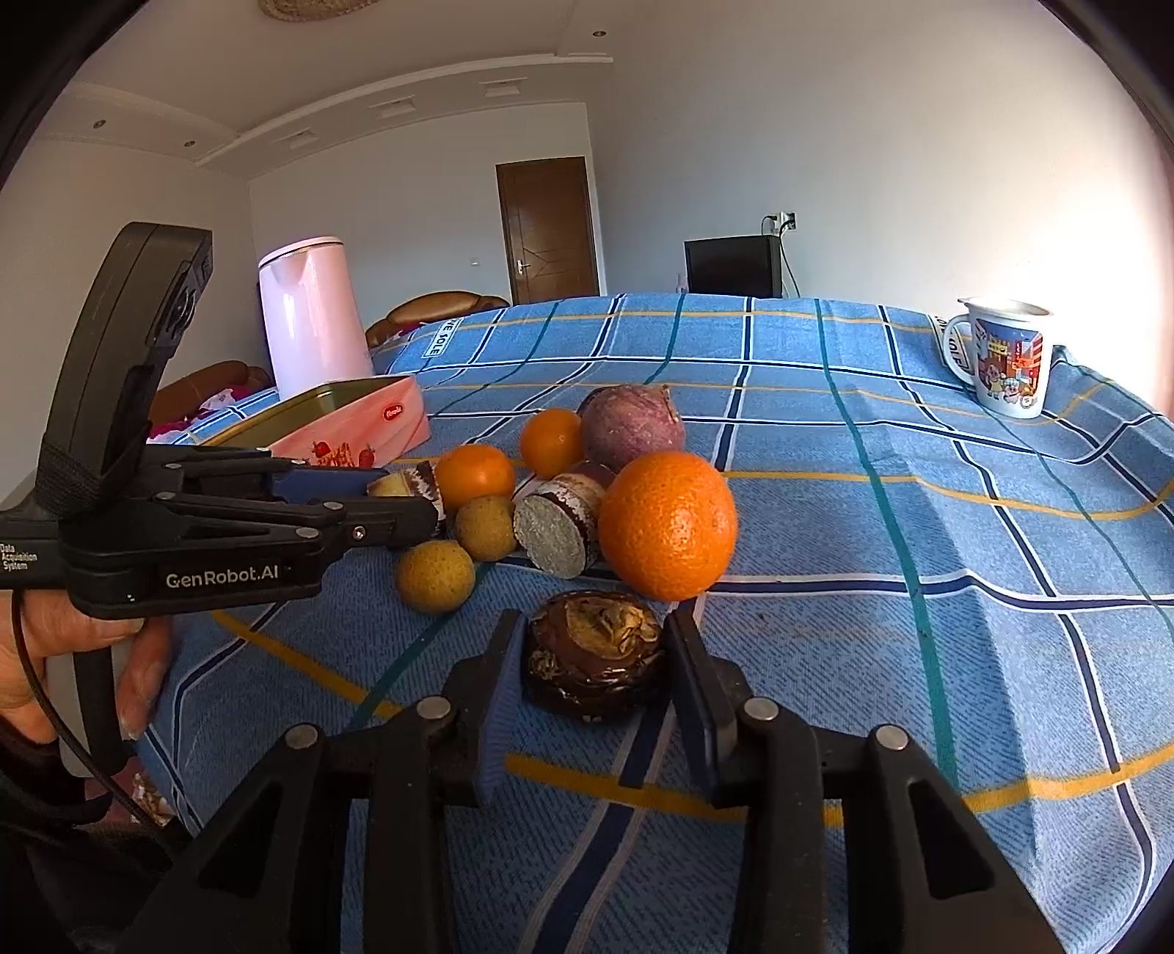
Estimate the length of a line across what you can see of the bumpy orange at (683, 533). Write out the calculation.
Real span ≈ 4.2 cm
Edges: (610, 488), (728, 561)
Span in the image = √((728 - 610)² + (561 - 488)²) = 139 px
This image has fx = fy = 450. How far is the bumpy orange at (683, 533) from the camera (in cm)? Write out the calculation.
Distance = focal length × real span / span in the image = 450 × 4.2 / 139 = 13.6 cm
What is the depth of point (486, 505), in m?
0.164
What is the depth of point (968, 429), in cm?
23.6
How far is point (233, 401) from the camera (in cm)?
220.3
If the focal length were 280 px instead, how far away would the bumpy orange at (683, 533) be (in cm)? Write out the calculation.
Distance = focal length × real span / span in the image = 280 × 4.2 / 139 = 8.5 cm
